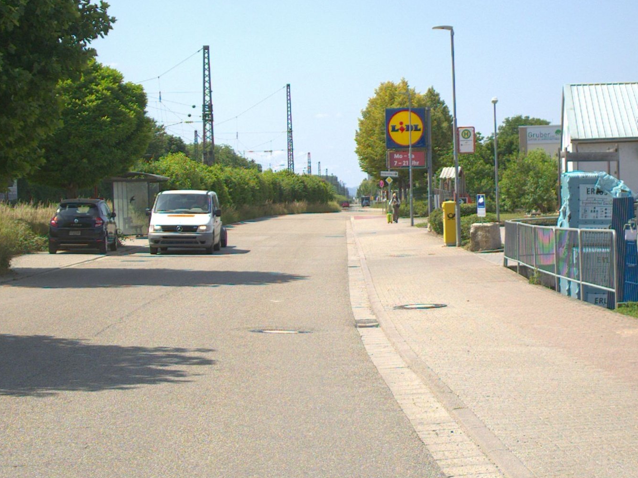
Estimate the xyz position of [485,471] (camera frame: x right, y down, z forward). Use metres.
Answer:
(0.96, 1.33, 9.37)

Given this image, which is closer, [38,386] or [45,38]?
[38,386]

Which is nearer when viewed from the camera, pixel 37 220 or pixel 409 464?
pixel 409 464

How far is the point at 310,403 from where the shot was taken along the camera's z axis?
12.7m

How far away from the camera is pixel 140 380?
14503 mm

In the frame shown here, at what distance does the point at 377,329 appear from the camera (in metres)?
20.2

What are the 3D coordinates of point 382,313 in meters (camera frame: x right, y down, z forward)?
(0.90, 1.06, 23.29)

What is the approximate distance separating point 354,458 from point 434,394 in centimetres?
332

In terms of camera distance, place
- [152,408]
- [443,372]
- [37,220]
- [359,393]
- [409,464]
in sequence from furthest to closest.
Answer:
1. [37,220]
2. [443,372]
3. [359,393]
4. [152,408]
5. [409,464]

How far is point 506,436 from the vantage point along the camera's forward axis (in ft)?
34.8

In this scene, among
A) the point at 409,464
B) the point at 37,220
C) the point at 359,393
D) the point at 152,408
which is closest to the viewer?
the point at 409,464

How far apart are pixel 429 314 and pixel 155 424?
10957 millimetres

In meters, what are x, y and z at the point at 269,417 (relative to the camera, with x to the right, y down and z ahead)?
(-0.36, 1.29, 11.76)

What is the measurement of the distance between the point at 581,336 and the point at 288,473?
890cm

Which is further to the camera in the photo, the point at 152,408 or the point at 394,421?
the point at 152,408

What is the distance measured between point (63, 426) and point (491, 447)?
3052mm

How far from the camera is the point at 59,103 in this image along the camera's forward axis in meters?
35.9

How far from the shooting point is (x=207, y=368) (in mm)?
15540

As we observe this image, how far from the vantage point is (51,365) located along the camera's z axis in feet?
52.0

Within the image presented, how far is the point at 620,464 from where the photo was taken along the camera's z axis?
9.37m

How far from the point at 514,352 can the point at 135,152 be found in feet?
115

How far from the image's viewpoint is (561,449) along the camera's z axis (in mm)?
10022

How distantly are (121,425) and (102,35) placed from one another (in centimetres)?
2367
